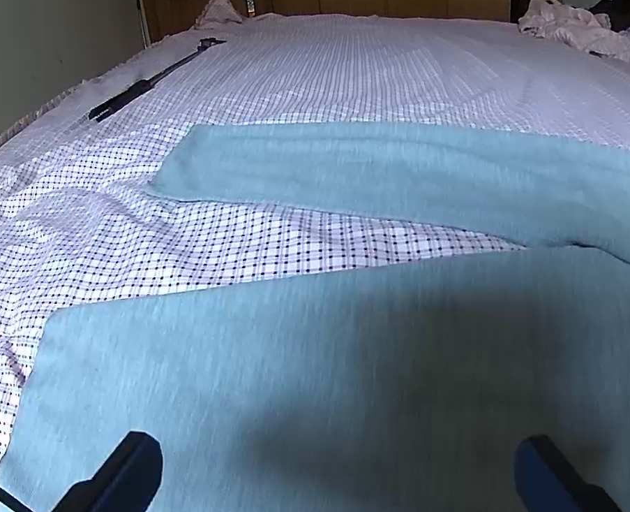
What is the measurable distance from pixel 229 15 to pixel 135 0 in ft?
6.92

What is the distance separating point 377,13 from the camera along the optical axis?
2456 mm

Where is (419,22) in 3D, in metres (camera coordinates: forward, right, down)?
(1.268, 0.337, -0.800)

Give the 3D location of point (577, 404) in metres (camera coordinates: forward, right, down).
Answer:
(0.166, 0.124, 0.067)

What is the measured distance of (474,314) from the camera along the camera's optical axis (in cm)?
20.1

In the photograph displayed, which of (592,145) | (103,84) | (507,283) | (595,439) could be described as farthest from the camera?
(103,84)

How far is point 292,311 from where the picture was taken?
0.699 ft

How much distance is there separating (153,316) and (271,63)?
23.88 inches

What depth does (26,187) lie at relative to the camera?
1.279 ft

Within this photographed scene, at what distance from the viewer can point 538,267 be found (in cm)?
21.6

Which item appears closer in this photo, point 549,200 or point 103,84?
point 549,200

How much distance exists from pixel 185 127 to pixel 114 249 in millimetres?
218

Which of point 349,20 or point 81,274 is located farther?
point 349,20

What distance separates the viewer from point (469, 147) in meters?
0.36

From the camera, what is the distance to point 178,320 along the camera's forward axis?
0.711 feet

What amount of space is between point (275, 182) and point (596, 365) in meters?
0.25

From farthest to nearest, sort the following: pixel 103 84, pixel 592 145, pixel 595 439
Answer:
pixel 103 84 → pixel 592 145 → pixel 595 439

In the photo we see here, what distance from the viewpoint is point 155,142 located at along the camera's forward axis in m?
0.42

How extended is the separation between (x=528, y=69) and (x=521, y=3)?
2.25 meters

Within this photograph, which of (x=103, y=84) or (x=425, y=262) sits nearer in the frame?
(x=425, y=262)

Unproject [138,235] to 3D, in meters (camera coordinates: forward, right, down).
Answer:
(0.276, -0.121, -0.017)

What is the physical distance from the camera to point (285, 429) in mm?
176

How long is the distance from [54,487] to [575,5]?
318.5 centimetres
